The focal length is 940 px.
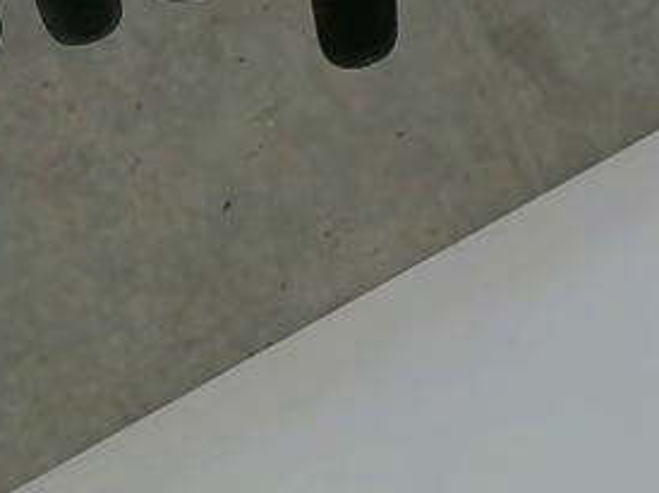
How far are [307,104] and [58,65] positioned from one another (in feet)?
0.531

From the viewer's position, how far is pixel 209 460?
49.5cm

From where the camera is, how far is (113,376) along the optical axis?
628 mm

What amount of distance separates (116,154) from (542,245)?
27.8 cm

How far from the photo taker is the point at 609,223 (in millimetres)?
545

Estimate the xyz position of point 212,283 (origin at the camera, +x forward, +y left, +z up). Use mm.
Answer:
(637, 79, -26)

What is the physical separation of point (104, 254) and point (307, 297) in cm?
13.9

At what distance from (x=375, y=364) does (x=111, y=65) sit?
0.262m

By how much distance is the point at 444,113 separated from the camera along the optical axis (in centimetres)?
66.4

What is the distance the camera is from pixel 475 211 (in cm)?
67.4

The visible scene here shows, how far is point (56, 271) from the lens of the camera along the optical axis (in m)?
0.614

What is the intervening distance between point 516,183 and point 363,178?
0.115 meters

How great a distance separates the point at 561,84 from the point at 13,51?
37.5cm

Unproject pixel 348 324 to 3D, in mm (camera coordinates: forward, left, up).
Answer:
(608, -13, -51)

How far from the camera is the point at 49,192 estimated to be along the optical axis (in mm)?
609

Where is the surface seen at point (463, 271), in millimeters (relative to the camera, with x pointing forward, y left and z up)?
(594, -85, -16)

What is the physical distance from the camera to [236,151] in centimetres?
63.3

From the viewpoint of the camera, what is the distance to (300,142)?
25.29 inches
